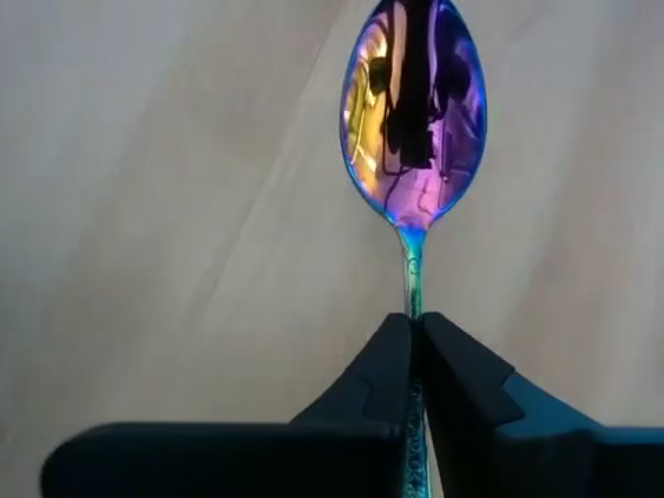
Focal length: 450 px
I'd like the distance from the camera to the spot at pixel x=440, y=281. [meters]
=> approx. 0.143 m
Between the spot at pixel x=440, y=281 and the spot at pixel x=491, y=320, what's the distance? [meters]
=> approx. 0.021 m
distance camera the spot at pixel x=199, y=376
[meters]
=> approx. 0.140 m
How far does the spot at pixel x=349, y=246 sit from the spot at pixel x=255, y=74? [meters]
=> approx. 0.067 m
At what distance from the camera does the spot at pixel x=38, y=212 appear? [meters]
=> approx. 0.147 m
